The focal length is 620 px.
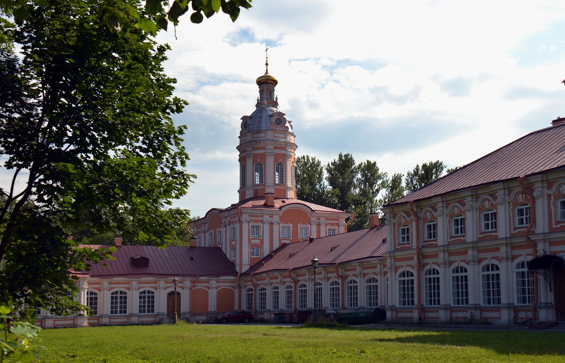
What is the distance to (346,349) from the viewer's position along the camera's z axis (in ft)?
54.0

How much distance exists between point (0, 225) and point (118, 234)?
132 feet

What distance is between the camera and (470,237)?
2881 centimetres

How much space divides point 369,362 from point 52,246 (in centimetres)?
756

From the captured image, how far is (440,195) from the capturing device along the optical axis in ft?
99.5

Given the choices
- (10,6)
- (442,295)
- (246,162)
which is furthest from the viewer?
(246,162)

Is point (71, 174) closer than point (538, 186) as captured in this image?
Yes

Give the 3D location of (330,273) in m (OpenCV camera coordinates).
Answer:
(3.09, 5.97, 40.12)

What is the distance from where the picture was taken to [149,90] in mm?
16531

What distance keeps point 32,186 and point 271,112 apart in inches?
1598

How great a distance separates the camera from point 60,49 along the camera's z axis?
14.5m

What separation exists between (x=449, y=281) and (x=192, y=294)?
2474cm

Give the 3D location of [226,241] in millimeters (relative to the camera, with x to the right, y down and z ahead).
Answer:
(-4747, 5108, 52875)

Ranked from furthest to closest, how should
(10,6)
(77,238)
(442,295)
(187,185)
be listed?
(77,238)
(442,295)
(187,185)
(10,6)

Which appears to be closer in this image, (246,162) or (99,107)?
(99,107)

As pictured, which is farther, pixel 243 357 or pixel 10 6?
pixel 243 357

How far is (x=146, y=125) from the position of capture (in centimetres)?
1616

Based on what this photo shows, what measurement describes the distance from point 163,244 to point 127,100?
3953mm

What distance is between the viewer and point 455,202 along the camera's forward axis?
29.9m

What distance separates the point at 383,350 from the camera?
1591 centimetres

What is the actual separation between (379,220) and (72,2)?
55610 millimetres

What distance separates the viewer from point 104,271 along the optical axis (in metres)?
46.0

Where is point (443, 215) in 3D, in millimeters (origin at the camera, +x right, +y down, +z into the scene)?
(7911, 1651, 30484)
